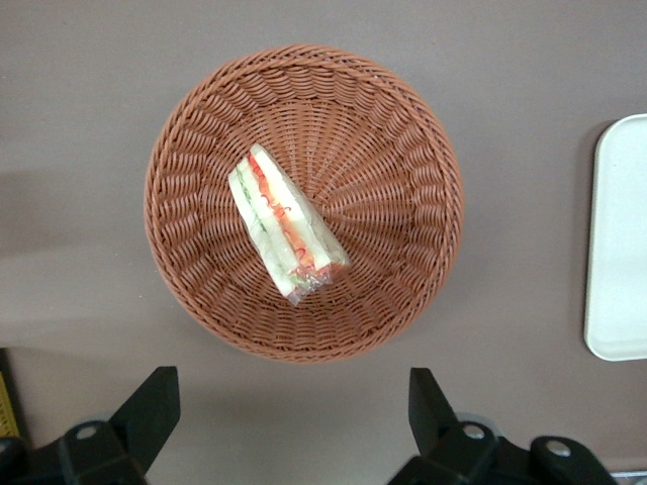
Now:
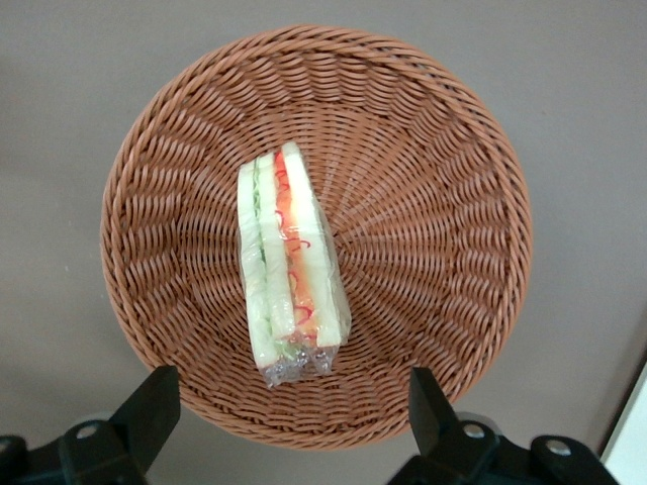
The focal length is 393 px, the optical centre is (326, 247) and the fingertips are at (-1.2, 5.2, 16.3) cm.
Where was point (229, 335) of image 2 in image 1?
[270, 299]
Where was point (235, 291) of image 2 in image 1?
[260, 265]
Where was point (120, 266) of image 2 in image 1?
[176, 275]
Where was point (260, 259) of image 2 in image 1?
[262, 230]
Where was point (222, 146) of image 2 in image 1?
[210, 166]
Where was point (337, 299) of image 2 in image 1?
[322, 237]
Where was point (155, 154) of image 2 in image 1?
[167, 190]
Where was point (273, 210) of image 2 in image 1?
[259, 196]
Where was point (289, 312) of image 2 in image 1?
[290, 254]
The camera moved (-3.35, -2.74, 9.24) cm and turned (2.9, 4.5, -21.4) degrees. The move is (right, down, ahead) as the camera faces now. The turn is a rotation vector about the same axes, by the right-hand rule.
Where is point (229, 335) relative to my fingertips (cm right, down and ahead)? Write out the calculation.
Same point in image 1: (270, 299)
Lens distortion: small
With the camera's turn undone = (270, 299) rotated by (-2.9, -4.5, 21.4) degrees = (219, 289)
Shift in y = 289 - 335 = -46 px
Pixels from centre = 289 - 247 = 42 px
Depth = (focal length * move down - pixels from centre * move ahead) / shift = (393 * (-2.74) - 42 * 9.24) / (-46) = (-1076.82 - 388.08) / (-46) = -1464.9 / (-46) = 31.8 cm
Right of the camera = (x - centre x) * depth / focal length = (229 - 326) * 31.8 / 393 = -7.8 cm
Down from the camera = (y - centre y) * depth / focal length = (335 - 247) * 31.8 / 393 = 7.1 cm
From the fingertips = (right, down, depth) - fingertips = (-7.8, 7.1, 31.8) - (-1.2, 5.2, 16.3) = (-6.6, 1.9, 15.5) cm
If I closed now, would that point be between the fingertips? no
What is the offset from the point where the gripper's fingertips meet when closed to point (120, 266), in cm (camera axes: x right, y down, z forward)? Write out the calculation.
Same point in image 1: (176, 275)
Lens distortion: small
With the camera's turn undone = (176, 275) rotated by (-2.9, -4.5, 21.4) degrees = (136, 231)
Shift in y = 231 - 266 = -35 px
Pixels from centre = 231 - 247 = -16 px
Depth = (focal length * move down - pixels from centre * move ahead) / shift = (393 * (-2.74) - (-16) * 9.24) / (-35) = (-1076.82 - (-147.84)) / (-35) = -928.98 / (-35) = 26.5 cm
Right of the camera = (x - centre x) * depth / focal length = (120 - 326) * 26.5 / 393 = -13.9 cm
Down from the camera = (y - centre y) * depth / focal length = (266 - 247) * 26.5 / 393 = 1.3 cm
From the fingertips = (right, down, depth) - fingertips = (-13.9, 1.3, 26.5) - (-1.2, 5.2, 16.3) = (-12.7, -3.9, 10.2) cm
If I closed now, would that point be between the fingertips? no
